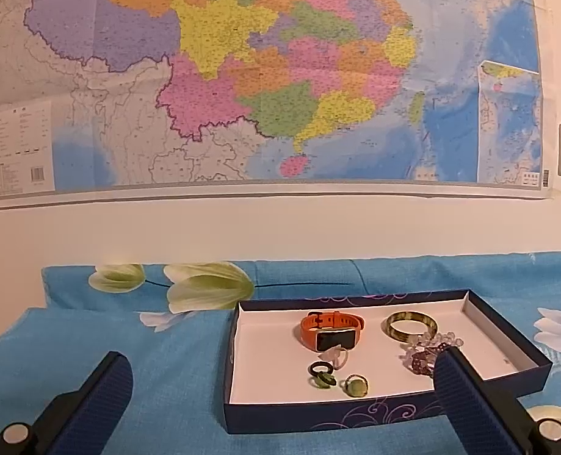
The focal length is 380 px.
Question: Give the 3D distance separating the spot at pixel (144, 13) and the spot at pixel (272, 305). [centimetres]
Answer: 43.3 cm

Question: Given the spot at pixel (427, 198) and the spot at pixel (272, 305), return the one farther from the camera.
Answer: the spot at pixel (427, 198)

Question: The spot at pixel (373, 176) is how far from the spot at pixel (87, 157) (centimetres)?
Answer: 40.6 cm

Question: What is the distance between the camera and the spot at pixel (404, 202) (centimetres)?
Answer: 51.4 cm

